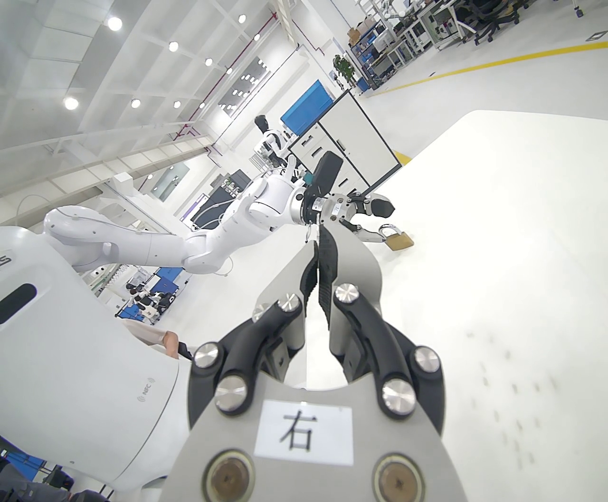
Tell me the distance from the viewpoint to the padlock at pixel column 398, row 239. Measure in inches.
16.0
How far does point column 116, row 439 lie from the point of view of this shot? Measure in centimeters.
30.8
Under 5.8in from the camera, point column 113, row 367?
no
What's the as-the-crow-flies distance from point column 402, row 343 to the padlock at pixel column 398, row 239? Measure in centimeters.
35.8
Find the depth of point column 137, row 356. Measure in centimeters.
39.0
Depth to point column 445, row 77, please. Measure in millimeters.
2921
